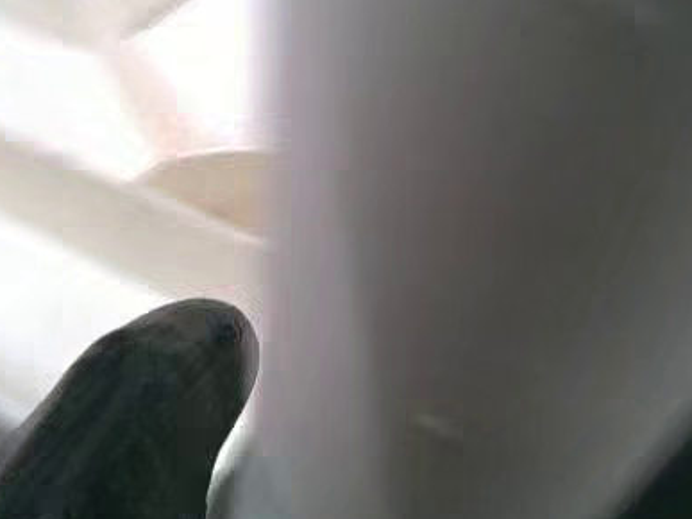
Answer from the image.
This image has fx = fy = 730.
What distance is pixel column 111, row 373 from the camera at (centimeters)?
7.0
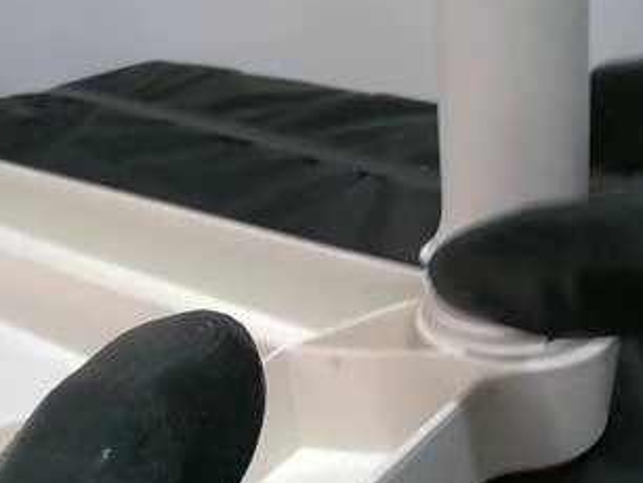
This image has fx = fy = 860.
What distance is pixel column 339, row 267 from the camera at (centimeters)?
25.8
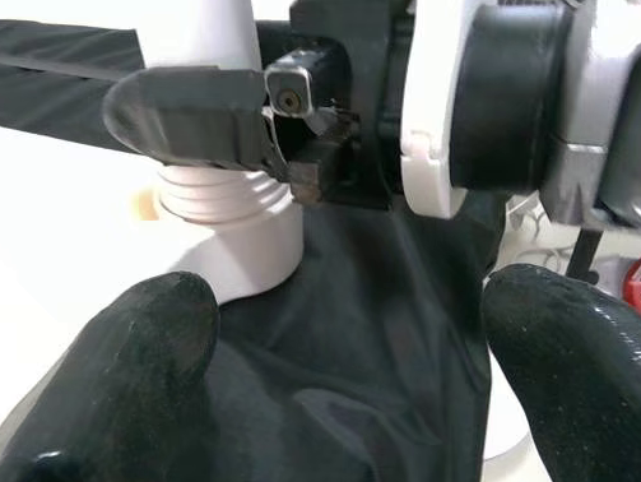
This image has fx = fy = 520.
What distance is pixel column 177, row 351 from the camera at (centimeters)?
8.0
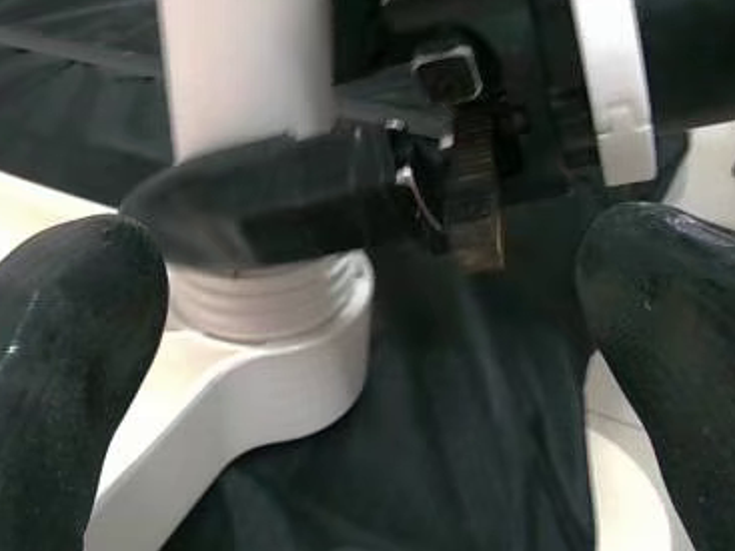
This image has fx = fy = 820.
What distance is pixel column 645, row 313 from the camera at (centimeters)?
9.0
